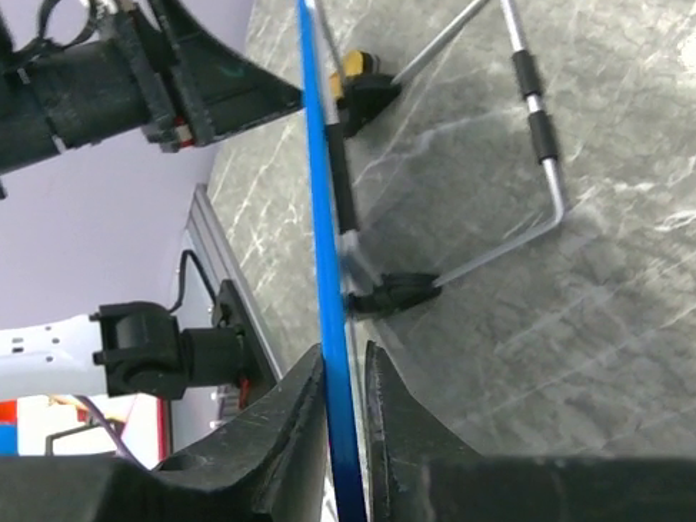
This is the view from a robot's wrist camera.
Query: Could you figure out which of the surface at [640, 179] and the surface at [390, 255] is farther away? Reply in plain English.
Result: In this photo, of the surface at [640, 179] and the surface at [390, 255], the more distant one is the surface at [390, 255].
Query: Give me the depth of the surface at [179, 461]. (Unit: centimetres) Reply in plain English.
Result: The surface at [179, 461] lies at roughly 7.3 cm from the camera.
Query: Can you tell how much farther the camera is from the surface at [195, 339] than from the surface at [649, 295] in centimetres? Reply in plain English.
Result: Subtracting the depth of the surface at [649, 295] from that of the surface at [195, 339] gives 33.0 cm.
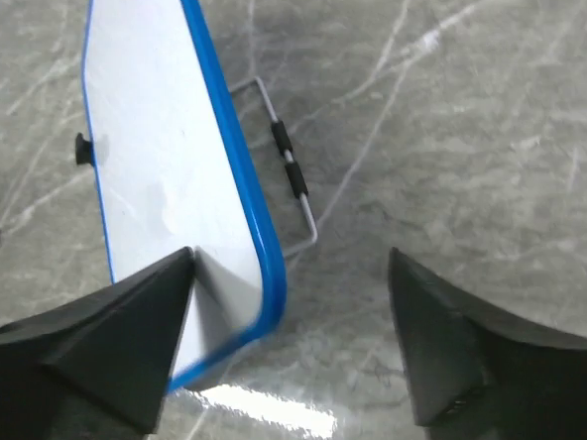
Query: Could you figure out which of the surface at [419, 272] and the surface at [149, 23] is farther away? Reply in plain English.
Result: In this photo, of the surface at [419, 272] and the surface at [149, 23], the more distant one is the surface at [149, 23].
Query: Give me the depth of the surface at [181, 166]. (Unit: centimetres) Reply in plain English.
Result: The surface at [181, 166] lies at roughly 15.6 cm from the camera.
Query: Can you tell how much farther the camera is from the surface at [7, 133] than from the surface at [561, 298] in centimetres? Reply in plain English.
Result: Subtracting the depth of the surface at [561, 298] from that of the surface at [7, 133] gives 19.8 cm.
